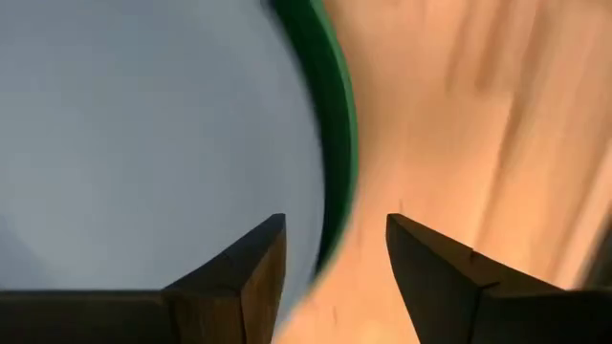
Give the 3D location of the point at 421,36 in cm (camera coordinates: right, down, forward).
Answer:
(5.5, -6.7, 15.0)

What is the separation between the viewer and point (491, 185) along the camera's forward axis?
6.43 inches

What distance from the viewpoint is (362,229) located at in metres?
0.189

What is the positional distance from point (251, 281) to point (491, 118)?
145 mm

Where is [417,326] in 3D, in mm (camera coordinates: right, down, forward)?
(30, 42, 85)

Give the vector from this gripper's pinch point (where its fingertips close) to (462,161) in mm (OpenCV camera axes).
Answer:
(71, -26, 53)

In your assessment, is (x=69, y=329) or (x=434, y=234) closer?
(x=69, y=329)

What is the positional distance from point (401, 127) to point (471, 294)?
11.6 cm

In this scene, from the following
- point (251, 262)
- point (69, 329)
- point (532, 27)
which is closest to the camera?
point (69, 329)

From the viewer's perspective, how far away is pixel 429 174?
0.169 m

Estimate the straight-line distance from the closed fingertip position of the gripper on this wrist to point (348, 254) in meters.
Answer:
0.093

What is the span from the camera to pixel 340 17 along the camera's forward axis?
0.156m

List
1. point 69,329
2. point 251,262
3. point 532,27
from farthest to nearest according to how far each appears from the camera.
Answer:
point 532,27, point 251,262, point 69,329

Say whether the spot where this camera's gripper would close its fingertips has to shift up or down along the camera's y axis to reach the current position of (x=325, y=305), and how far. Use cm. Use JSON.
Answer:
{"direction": "down", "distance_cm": 7.1}

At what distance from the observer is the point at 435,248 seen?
0.251 feet

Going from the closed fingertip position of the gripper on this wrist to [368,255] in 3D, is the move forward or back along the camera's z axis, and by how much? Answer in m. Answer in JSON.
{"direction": "forward", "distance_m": 0.083}

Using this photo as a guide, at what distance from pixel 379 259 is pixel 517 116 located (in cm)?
10.9

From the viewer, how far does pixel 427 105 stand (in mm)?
159

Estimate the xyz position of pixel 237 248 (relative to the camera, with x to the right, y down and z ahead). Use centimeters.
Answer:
(-1.7, 1.8, 7.6)

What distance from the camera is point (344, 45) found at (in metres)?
0.159

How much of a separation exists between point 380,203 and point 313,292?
0.081 meters

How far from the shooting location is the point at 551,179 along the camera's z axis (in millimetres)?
156

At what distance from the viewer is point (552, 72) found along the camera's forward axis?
0.142m

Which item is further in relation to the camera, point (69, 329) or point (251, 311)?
point (251, 311)

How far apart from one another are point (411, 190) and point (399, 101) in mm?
50

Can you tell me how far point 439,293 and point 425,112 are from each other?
11.0 centimetres
